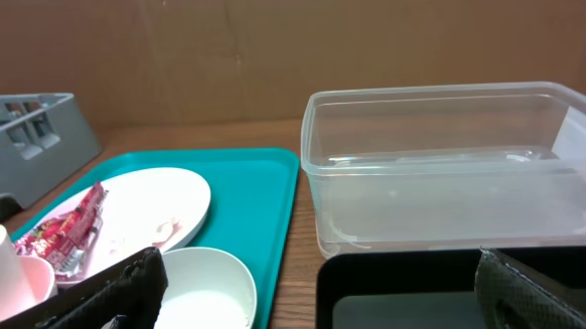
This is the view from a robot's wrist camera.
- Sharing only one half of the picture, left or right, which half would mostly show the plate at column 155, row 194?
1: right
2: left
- 2
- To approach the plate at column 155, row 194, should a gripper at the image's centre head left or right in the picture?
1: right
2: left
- 2
